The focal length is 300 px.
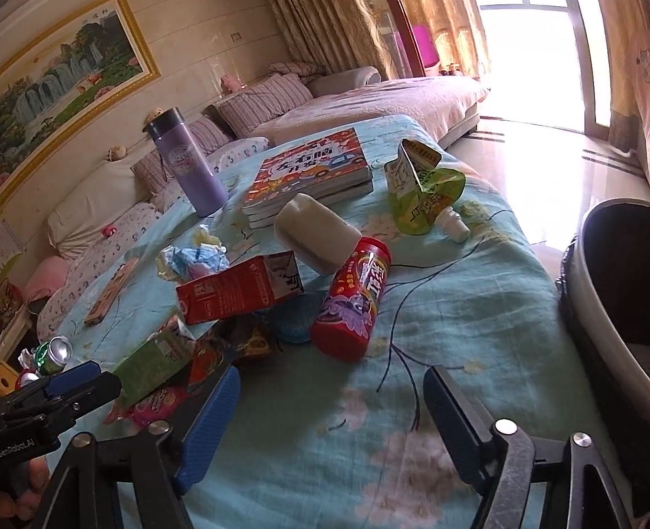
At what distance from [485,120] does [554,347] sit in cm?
214.3

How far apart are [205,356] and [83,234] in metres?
1.94

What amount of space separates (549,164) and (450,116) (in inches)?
21.78

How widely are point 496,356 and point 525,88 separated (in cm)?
311.5

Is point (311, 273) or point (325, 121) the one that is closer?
point (311, 273)

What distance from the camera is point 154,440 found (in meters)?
0.06

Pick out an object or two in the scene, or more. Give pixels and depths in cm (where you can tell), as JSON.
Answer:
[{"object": "white translucent oblong block", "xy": [318, 235], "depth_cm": 17.1}, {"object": "table", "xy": [443, 295], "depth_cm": 17.7}, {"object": "purple label", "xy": [354, 300], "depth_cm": 17.1}, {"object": "squashed green spouted drink pouch", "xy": [424, 184], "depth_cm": 24.6}, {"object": "crushed green aluminium can", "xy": [52, 352]}]

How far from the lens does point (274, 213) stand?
348mm

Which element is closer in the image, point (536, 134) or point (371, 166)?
point (371, 166)

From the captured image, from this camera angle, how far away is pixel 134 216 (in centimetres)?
143.0

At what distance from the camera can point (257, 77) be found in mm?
2172

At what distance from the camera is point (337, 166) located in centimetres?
33.9

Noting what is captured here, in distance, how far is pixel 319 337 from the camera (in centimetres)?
16.2

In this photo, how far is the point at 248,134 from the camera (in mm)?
1811

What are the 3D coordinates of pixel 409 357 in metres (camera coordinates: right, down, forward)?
(0.048, 0.051, 0.155)

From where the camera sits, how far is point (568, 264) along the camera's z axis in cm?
13.1

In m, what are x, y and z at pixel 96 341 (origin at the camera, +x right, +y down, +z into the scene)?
(-0.330, 0.103, 0.322)
